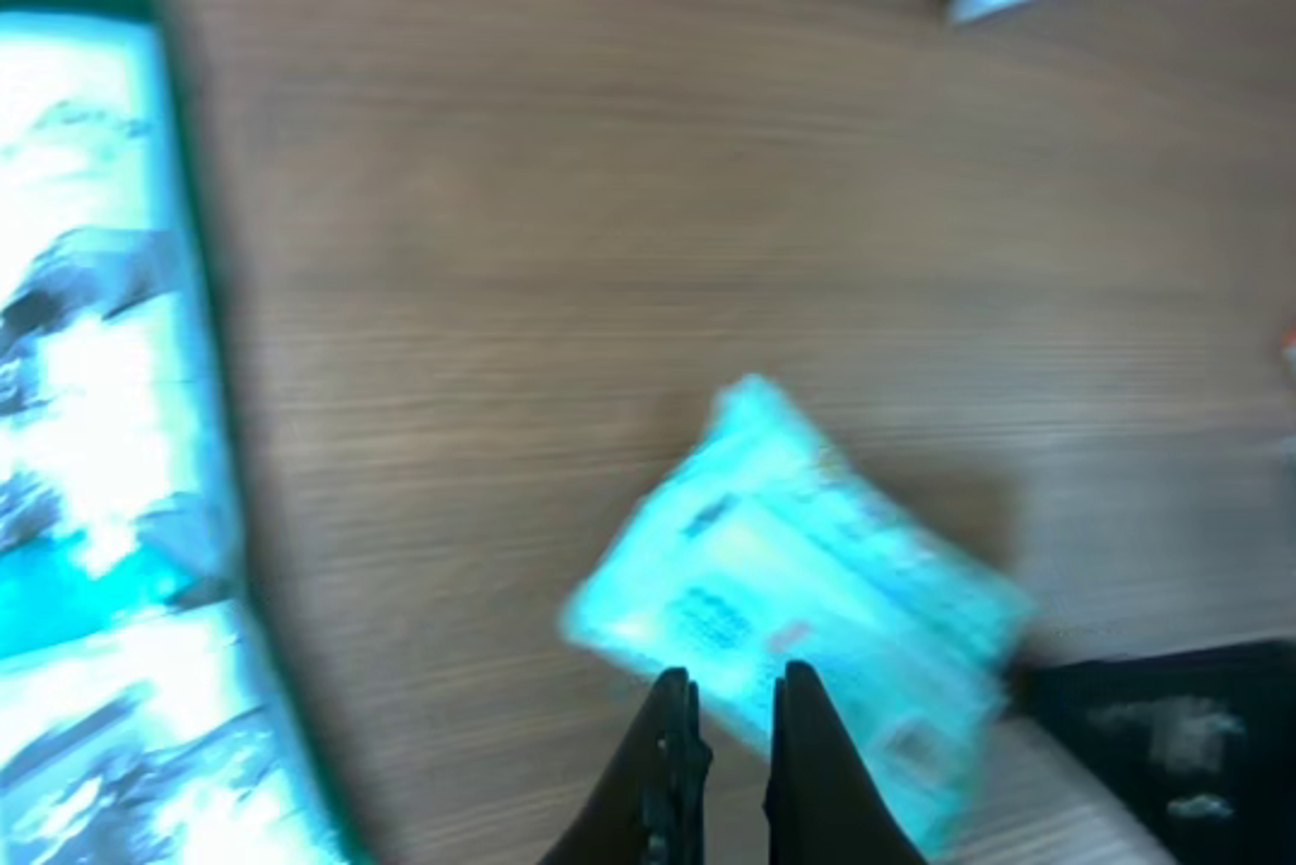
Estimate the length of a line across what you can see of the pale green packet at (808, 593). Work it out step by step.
Actual span ~ 12.1 cm
Opposite edges: (648, 498), (998, 707)
Apparent span = sqrt((998 - 648)**2 + (707 - 498)**2) = 408 px
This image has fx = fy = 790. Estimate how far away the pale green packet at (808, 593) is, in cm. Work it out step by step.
Depth = focal length * actual span / apparent span = 790 * 12.1 / 408 = 23.4 cm
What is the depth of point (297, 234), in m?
0.20
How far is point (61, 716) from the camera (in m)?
0.15
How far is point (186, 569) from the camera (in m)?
0.16
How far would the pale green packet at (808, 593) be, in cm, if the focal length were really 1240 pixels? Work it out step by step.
Depth = focal length * actual span / apparent span = 1240 * 12.1 / 408 = 36.8 cm
